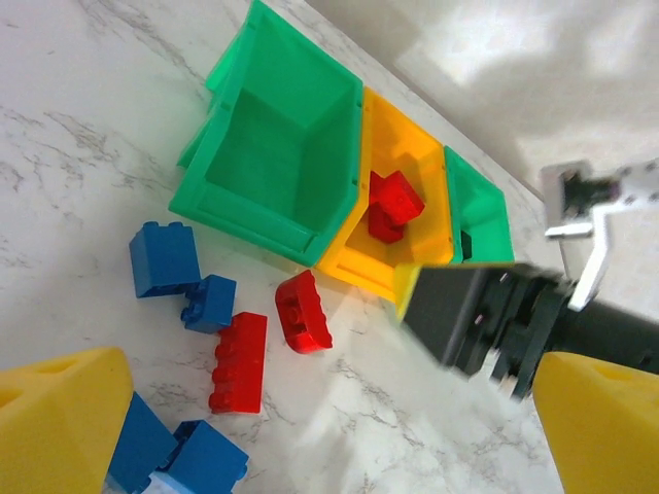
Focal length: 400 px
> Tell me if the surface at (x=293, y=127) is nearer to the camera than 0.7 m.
yes
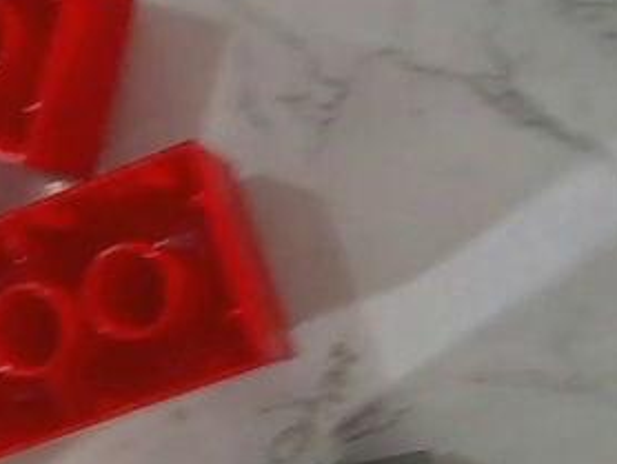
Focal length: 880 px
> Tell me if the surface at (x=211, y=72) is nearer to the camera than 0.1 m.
no
